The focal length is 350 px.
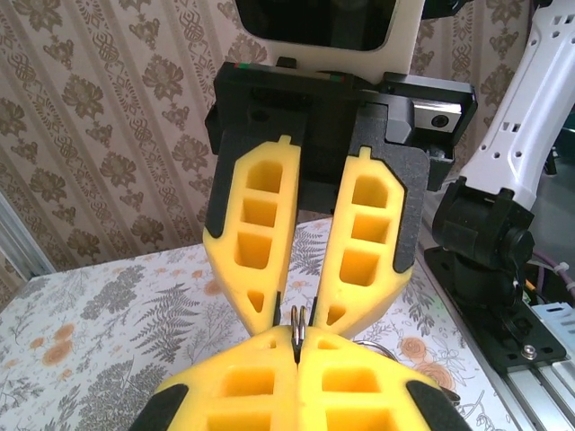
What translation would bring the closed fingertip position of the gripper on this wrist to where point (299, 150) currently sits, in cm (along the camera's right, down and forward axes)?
(0.1, -5.6, 2.1)

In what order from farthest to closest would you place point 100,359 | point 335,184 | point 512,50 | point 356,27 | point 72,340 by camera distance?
1. point 512,50
2. point 72,340
3. point 100,359
4. point 335,184
5. point 356,27

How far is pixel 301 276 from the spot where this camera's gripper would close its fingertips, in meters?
0.440

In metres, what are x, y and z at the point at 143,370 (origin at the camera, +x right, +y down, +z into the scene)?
(-0.185, 0.194, 0.437)

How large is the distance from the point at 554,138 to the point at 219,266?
0.368m

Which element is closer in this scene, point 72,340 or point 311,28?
point 311,28

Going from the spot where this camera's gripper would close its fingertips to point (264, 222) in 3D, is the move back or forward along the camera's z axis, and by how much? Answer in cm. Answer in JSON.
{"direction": "forward", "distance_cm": 2.2}

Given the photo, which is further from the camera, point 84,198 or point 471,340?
point 84,198

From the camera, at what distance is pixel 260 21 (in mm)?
112

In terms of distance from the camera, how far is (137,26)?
531 mm

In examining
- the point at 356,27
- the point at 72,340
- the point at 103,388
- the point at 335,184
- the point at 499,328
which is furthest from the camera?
the point at 72,340

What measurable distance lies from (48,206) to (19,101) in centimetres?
20.1

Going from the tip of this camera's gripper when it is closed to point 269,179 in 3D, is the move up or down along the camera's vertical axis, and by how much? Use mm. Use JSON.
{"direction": "up", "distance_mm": 47}

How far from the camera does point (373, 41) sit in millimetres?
110

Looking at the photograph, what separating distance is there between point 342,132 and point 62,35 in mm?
600

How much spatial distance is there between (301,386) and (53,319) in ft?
2.118

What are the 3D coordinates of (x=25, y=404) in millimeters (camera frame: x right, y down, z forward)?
(-327, 233, 429)

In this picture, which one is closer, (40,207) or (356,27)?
(356,27)

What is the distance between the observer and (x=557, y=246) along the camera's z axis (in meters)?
0.471

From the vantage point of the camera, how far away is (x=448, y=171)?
0.456ft

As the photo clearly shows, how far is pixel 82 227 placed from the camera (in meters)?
0.707

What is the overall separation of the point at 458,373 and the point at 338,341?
0.342 meters

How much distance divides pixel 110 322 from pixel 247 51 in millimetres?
471

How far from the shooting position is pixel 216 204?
11.0 centimetres

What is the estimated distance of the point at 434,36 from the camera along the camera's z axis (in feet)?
1.844

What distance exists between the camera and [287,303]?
19.20 inches

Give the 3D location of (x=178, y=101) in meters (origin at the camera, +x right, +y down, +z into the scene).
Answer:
(-0.190, -0.194, 0.589)
